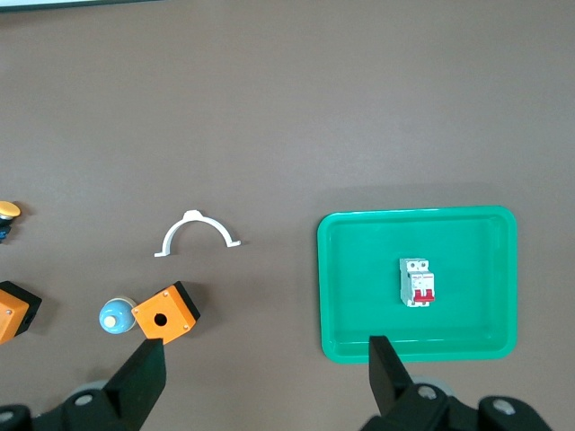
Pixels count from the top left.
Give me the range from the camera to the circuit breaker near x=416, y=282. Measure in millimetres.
About 544 mm.
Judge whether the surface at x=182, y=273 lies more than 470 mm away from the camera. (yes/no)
Yes
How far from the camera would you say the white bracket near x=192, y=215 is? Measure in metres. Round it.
Looks like 0.61 m.
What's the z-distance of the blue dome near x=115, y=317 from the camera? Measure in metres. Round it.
The depth is 0.59 m.
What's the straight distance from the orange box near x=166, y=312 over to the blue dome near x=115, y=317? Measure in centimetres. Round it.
It comes to 11 cm.
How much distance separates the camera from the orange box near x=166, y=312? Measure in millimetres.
Maybe 564 mm.
